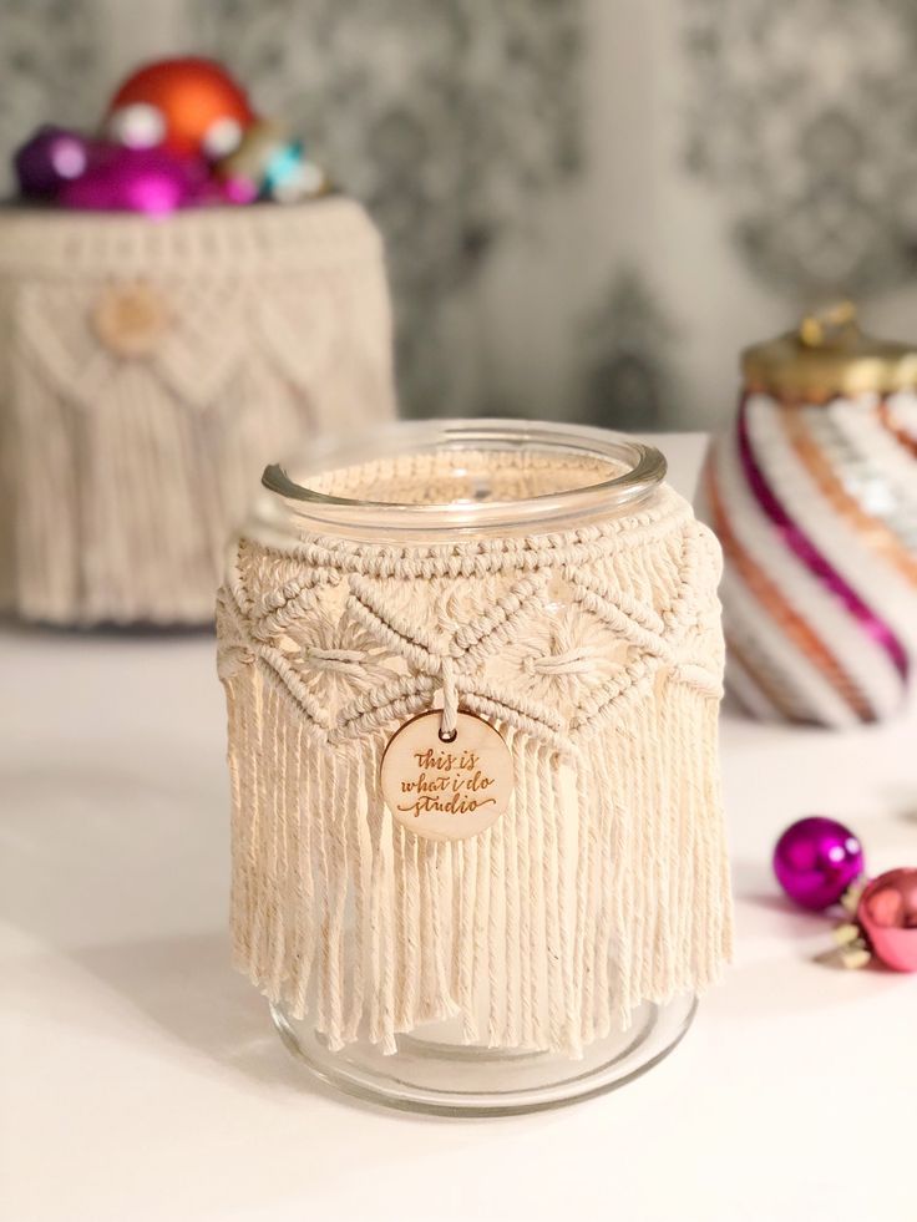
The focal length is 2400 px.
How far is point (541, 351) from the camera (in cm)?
102.3
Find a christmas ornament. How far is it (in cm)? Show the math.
Pixel: (181, 108)
Opposite edges: (110, 107), (253, 112)
Size in the image = √((253 - 110)² + (112 - 107)²) = 143 px
Real size ≈ 4.9 cm
Distance = focal length · real size / size in the image = 2400 · 4.9 / 143 = 82.2 cm
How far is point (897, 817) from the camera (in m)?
0.61
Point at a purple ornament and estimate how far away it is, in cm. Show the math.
Pixel: (137, 183)
Opposite edges: (61, 191), (203, 176)
Size in the image = √((203 - 61)² + (191 - 176)²) = 143 px
Real size ≈ 4.4 cm
Distance = focal length · real size / size in the image = 2400 · 4.4 / 143 = 73.8 cm
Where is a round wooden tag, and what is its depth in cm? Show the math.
Pixel: (446, 776)
Opposite edges: (381, 774), (512, 779)
Size in the image = √((512 - 381)² + (779 - 774)²) = 131 px
Real size ≈ 2.5 cm
Distance = focal length · real size / size in the image = 2400 · 2.5 / 131 = 45.8 cm
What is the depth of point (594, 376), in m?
1.01
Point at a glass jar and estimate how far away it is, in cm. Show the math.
Pixel: (567, 760)
Opposite edges: (467, 421), (487, 1109)
Size in the image = √((487 - 467)² + (1109 - 421)²) = 688 px
Real size ≈ 13.7 cm
Distance = focal length · real size / size in the image = 2400 · 13.7 / 688 = 47.8 cm
